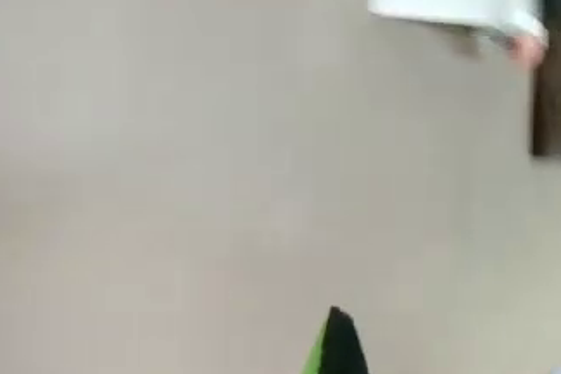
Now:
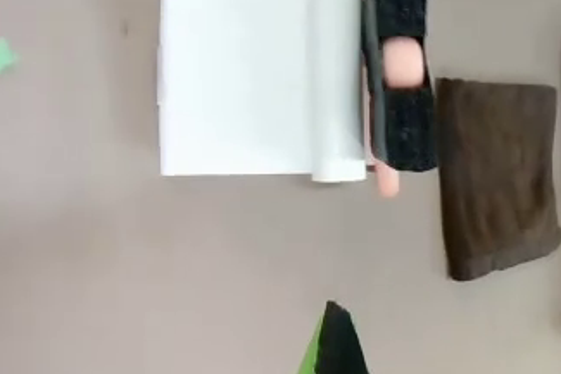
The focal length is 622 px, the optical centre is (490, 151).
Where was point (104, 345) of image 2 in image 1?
[305, 138]
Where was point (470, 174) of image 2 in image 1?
[552, 76]
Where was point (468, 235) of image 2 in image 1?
[548, 118]
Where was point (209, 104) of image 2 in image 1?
out of view
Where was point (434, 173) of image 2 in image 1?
[528, 69]
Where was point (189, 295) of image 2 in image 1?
[368, 113]
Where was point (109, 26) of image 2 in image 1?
out of view
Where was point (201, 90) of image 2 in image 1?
out of view
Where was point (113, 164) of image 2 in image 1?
out of view
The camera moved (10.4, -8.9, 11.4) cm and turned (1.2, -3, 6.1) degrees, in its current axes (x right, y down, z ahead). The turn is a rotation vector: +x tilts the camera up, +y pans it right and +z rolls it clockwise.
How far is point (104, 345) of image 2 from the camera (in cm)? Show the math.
Match in image 1: (305, 138)
Lens distortion: too large to triangulate
Depth ≈ 26.8 cm
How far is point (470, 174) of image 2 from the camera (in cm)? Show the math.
Match in image 1: (552, 76)
Lens distortion: small
With the camera's turn undone = (552, 76) rotated by (-1.2, 3, -6.1) degrees = (577, 81)
Disparity in x = 577 - 470 = 107 px
Pixels from centre = 577 - 490 = 87 px
Depth = (focal length · move right - pixels from centre · move ahead) / disparity = (622 · 10.4 - 87 · 11.4) / 107 = (6468.8 - 991.8) / 107 = 5477 / 107 = 51.2 cm
